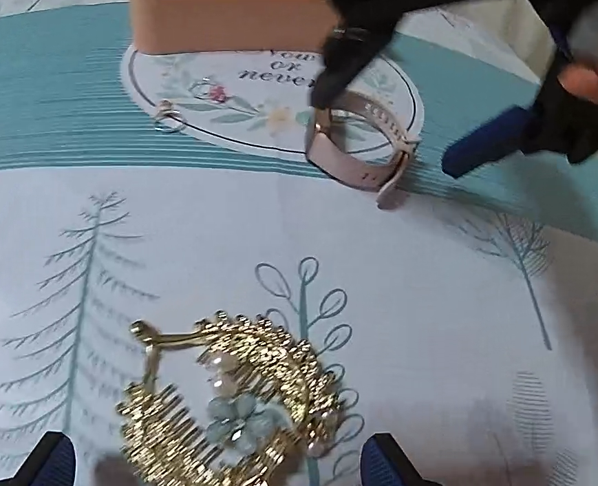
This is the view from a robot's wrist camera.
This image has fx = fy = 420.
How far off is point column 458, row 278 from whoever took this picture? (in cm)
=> Point column 458, row 278 sits about 19.3 centimetres away.
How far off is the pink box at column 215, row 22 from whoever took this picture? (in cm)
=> The pink box at column 215, row 22 sits about 25.5 centimetres away.
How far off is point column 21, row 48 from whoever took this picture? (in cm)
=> Point column 21, row 48 sits about 25.1 centimetres away.
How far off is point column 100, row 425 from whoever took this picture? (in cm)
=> Point column 100, row 425 sits about 11.8 centimetres away.
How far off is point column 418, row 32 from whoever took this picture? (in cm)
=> Point column 418, row 32 sits about 38.9 centimetres away.
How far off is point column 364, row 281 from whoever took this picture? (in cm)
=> Point column 364, row 281 sits about 17.8 centimetres away.
